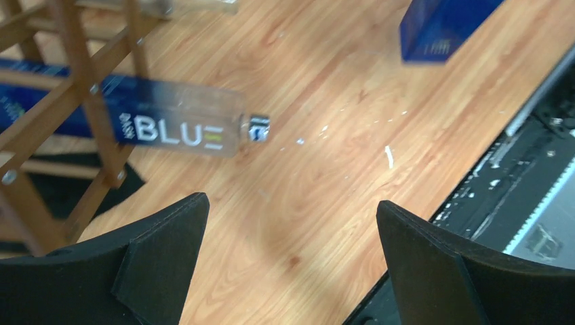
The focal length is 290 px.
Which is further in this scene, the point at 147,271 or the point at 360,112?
the point at 360,112

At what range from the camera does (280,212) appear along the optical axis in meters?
0.422

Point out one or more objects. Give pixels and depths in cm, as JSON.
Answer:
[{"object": "wine rack", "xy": [88, 101], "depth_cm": 24.7}]

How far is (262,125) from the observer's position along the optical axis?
336 millimetres

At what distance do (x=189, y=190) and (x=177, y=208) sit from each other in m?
0.309

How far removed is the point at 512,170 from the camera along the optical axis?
1.512ft

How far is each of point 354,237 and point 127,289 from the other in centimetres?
38.7

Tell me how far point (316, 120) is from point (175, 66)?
0.214 metres

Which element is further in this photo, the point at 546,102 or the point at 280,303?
the point at 546,102

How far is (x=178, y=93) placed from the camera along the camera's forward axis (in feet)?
1.050

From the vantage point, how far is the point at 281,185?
0.423m

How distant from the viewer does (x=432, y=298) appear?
90 millimetres

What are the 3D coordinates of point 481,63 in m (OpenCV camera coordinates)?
(0.301, -0.162, 0.462)

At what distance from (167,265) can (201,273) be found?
336mm

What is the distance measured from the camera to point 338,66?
1.433ft

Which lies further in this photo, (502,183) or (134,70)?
(502,183)

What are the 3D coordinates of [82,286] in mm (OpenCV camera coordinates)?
(-44, 25, 61)

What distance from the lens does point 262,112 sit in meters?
0.423
